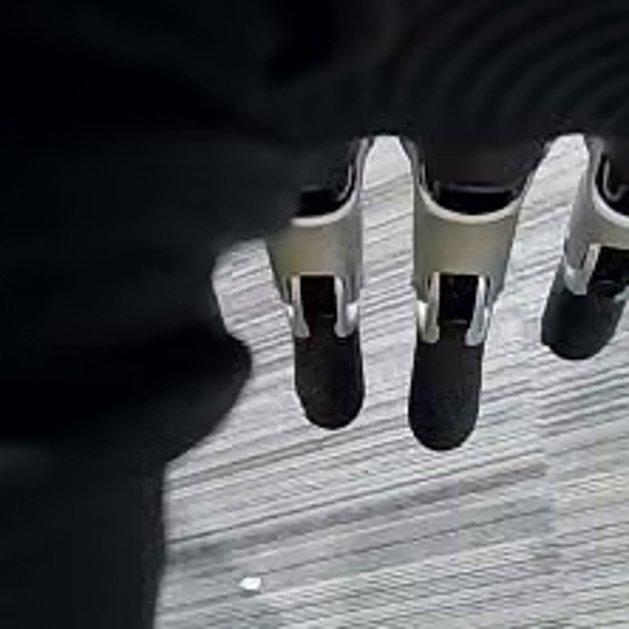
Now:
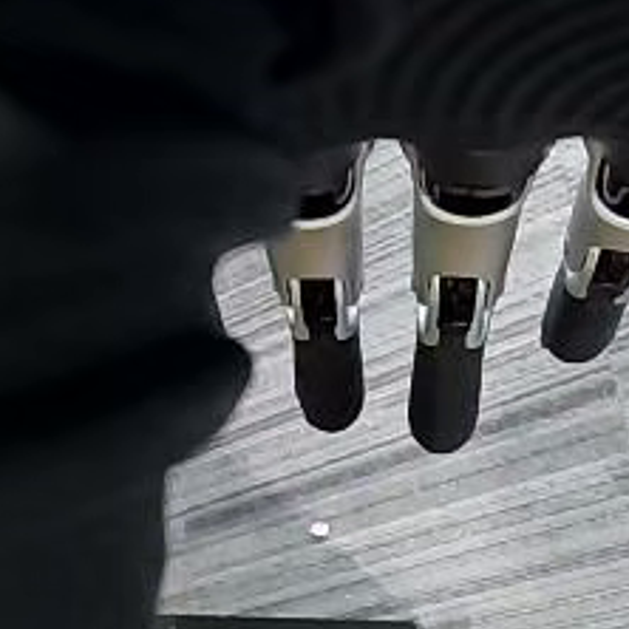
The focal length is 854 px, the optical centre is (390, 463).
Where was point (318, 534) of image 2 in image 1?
[249, 588]
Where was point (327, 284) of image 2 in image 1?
on the gripper
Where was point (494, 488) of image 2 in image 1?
[423, 557]
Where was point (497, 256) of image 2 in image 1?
on the gripper
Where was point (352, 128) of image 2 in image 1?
on the gripper
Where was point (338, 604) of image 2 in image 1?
out of view
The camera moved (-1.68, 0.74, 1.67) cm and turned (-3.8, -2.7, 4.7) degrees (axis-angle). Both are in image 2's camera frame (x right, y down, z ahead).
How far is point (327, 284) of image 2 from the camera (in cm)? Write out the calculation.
In image 1: it moves with the camera, so can't triangulate
Estimated depth ≈ 13.8 cm
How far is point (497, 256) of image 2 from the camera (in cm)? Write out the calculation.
In image 1: it moves with the camera, so can't triangulate
Estimated depth ≈ 13.2 cm
